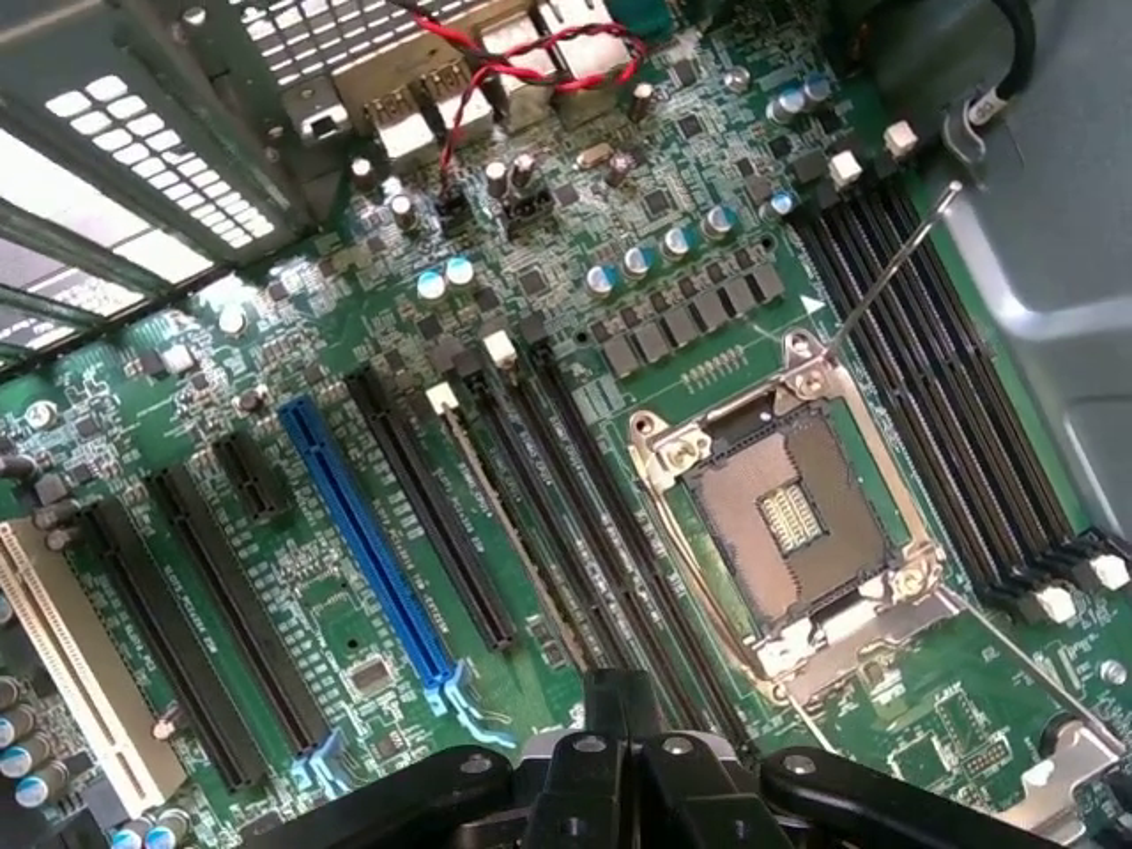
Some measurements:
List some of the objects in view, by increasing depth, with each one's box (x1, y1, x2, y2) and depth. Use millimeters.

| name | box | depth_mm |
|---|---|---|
| beige expansion slot | [0, 520, 186, 817] | 181 |
| cylindrical capacitor | [14, 762, 69, 808] | 186 |
| black expansion slot | [212, 430, 290, 520] | 192 |
| black memory slot | [81, 499, 267, 791] | 192 |
| black memory slot | [147, 465, 329, 753] | 194 |
| cylindrical capacitor | [389, 195, 417, 232] | 196 |
| blue expansion slot | [278, 396, 456, 693] | 196 |
| cylindrical capacitor | [485, 161, 508, 200] | 198 |
| black expansion slot | [345, 366, 516, 651] | 200 |
| cylindrical capacitor | [628, 81, 654, 122] | 204 |
| cylindrical capacitor | [585, 265, 616, 299] | 205 |
| green computer motherboard | [0, 9, 1132, 849] | 205 |
| black expansion slot | [522, 317, 755, 755] | 206 |
| black expansion slot | [456, 352, 635, 669] | 206 |
| cylindrical capacitor | [662, 226, 692, 262] | 207 |
| cylindrical capacitor | [702, 205, 738, 241] | 209 |
| cylindrical capacitor | [766, 88, 807, 124] | 212 |

